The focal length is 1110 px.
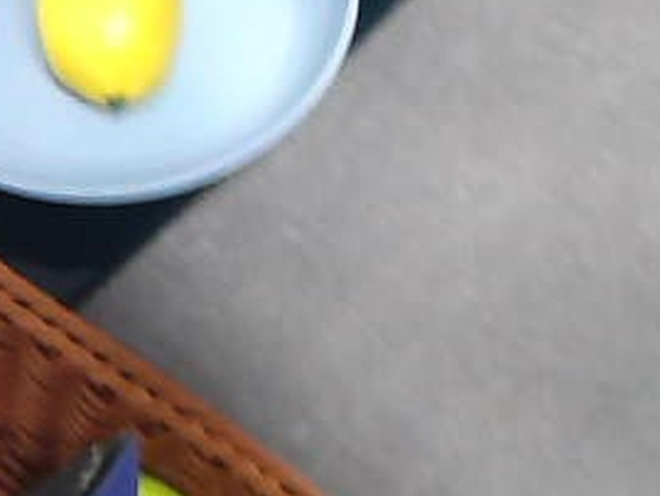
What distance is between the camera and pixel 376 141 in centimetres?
47.1

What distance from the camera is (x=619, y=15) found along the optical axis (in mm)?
499

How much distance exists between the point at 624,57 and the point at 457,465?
20.2cm

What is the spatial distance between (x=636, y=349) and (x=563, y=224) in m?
0.06

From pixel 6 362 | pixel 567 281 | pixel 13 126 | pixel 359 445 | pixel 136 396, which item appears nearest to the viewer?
pixel 136 396

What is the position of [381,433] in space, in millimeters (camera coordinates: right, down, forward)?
(19, 69, 414)

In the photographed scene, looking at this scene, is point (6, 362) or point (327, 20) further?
point (327, 20)

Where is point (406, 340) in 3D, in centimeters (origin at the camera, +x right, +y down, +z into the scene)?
(2.9, 3.6, 43.0)

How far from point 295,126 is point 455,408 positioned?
0.14 metres

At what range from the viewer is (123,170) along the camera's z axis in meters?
0.46

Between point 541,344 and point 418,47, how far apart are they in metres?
0.15

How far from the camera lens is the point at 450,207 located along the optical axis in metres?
0.46

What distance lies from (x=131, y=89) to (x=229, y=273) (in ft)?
0.28

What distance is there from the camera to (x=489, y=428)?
1.357ft

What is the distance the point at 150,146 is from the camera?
1.535 ft

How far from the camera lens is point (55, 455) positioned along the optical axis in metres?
0.39

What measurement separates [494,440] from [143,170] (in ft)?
0.58

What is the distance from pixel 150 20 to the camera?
1.471 feet

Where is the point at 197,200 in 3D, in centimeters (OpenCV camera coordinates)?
(-5.4, -2.0, 45.9)

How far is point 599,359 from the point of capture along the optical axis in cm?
42.5

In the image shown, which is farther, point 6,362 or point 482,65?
point 482,65

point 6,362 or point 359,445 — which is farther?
point 359,445

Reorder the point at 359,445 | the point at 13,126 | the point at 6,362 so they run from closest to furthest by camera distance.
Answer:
the point at 6,362, the point at 359,445, the point at 13,126
